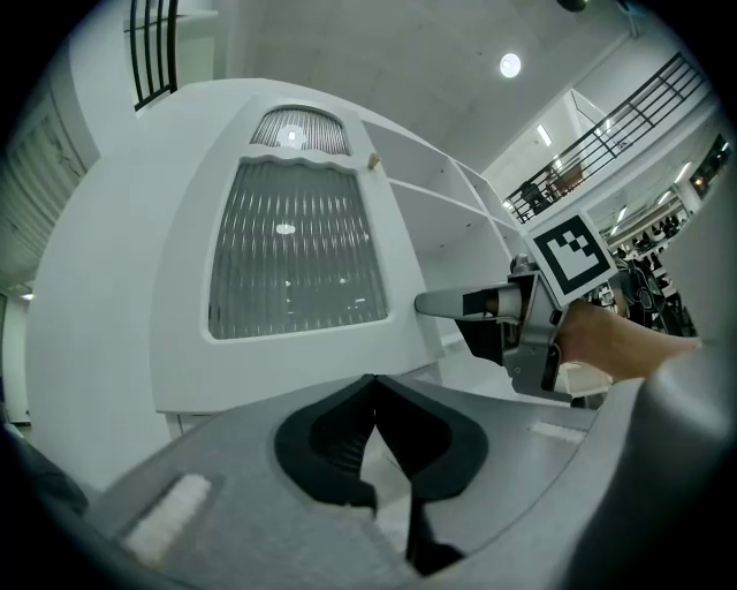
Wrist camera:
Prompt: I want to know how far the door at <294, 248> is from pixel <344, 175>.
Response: About 6.1 inches.

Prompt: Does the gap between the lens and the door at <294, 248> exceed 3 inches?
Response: yes

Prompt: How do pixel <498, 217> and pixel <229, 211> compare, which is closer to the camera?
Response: It's pixel <229, 211>.

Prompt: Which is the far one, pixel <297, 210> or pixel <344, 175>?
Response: That's pixel <344, 175>.

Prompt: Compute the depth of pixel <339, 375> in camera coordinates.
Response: Looks like 5.7 inches.

